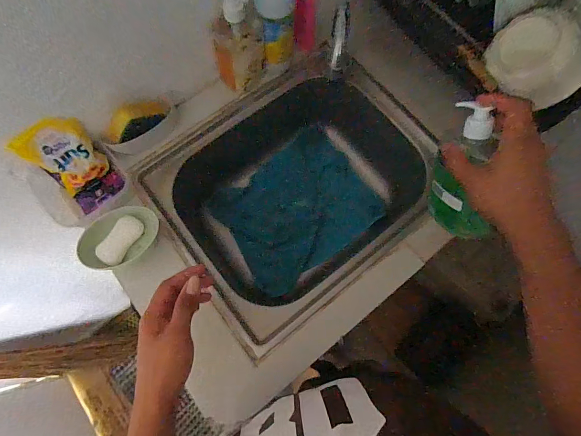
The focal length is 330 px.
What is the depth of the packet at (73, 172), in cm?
52.7
